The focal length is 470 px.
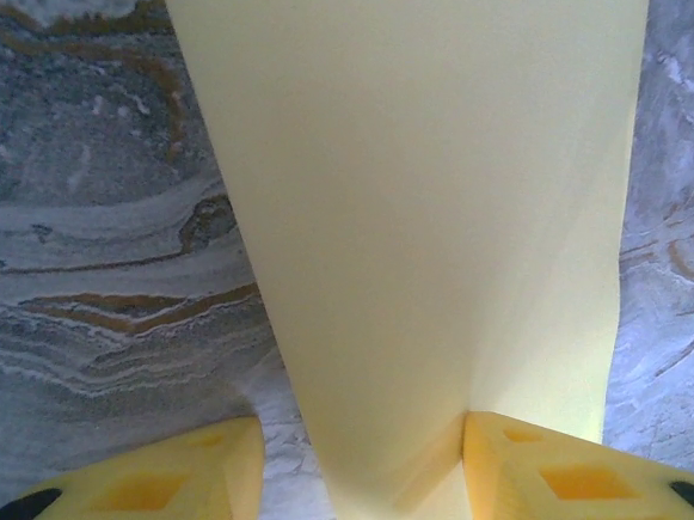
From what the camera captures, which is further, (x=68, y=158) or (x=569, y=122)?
(x=569, y=122)

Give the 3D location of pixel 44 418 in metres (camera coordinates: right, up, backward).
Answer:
(-0.048, -0.025, -0.074)

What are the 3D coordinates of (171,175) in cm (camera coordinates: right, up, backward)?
(-2.6, 1.2, -6.9)

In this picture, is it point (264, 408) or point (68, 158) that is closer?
point (68, 158)

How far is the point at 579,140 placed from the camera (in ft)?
0.319

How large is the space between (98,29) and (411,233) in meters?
0.057

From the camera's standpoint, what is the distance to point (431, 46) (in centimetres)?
7.6

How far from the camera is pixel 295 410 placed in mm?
95

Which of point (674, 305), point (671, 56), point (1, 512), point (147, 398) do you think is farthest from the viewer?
point (674, 305)

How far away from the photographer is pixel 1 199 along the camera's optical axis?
61mm

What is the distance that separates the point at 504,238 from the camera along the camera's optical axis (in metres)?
0.097

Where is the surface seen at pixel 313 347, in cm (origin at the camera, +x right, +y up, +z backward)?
(-0.6, -1.6, -8.9)

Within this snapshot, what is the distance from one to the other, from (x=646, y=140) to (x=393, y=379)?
3.19 inches

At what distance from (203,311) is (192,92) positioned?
0.035 meters

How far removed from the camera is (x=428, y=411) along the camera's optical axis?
0.103 metres

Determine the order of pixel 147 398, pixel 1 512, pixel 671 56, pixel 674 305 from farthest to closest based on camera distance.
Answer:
pixel 674 305, pixel 671 56, pixel 147 398, pixel 1 512

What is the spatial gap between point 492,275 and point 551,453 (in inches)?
1.53

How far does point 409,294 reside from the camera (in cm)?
9.1

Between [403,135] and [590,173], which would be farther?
[590,173]

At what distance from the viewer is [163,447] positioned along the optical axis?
0.076 meters

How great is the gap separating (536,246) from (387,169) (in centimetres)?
4.3

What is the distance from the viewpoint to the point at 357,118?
75 mm
